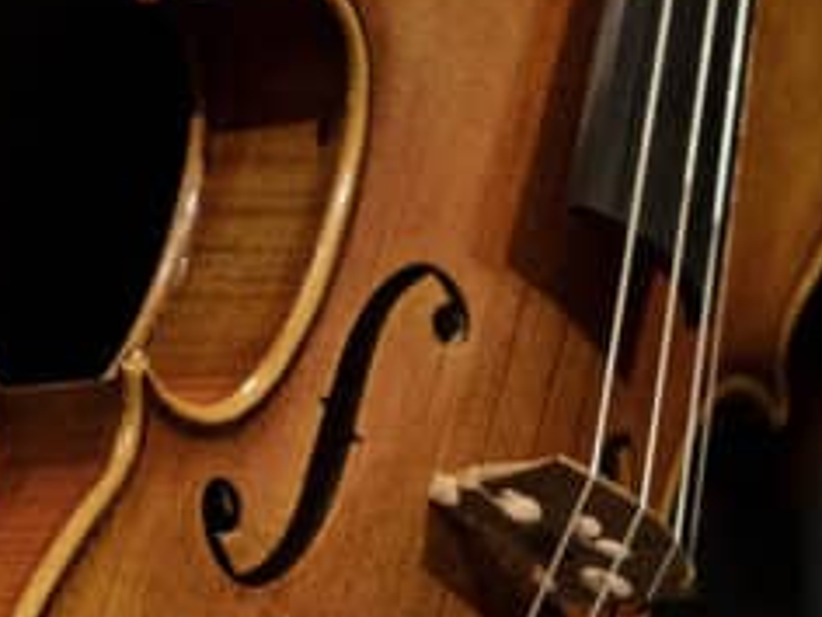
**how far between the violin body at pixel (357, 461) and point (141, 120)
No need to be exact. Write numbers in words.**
five inches

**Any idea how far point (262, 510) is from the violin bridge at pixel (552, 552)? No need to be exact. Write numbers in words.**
three inches

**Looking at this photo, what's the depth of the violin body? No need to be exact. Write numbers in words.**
forty inches

